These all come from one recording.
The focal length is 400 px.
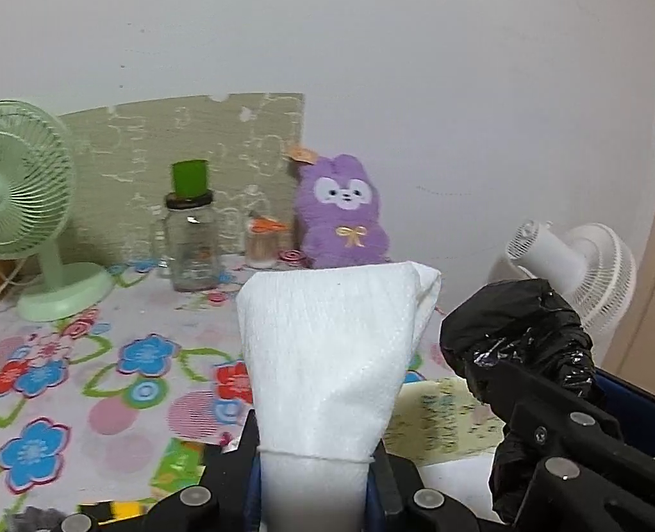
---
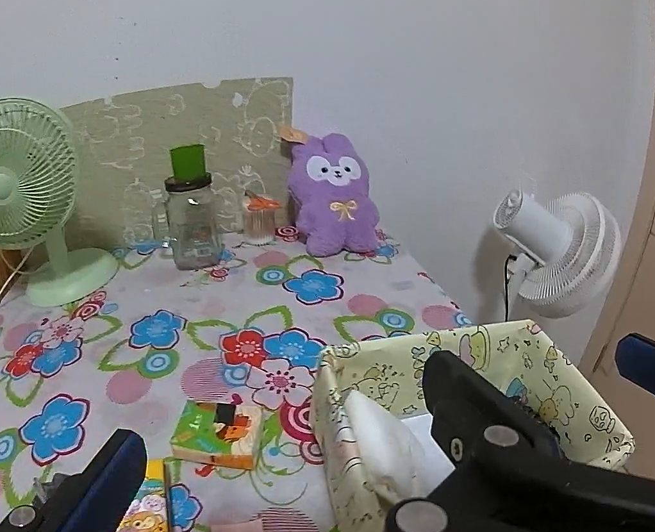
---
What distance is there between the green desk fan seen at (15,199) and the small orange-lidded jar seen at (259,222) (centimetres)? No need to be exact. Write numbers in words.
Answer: forty centimetres
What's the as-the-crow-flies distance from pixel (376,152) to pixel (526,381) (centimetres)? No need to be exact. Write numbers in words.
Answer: fifty-five centimetres
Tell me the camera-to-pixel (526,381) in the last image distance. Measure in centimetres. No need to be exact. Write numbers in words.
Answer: thirty-one centimetres
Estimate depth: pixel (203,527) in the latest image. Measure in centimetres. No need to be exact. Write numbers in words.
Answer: twenty-four centimetres
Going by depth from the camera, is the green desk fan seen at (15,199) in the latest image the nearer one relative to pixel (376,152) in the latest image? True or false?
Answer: true
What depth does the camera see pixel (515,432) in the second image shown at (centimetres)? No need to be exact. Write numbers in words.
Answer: seven centimetres
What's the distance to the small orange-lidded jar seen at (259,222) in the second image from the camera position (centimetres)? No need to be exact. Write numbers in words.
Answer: sixty-seven centimetres
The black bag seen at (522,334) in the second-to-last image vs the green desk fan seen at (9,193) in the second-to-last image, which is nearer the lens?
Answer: the black bag
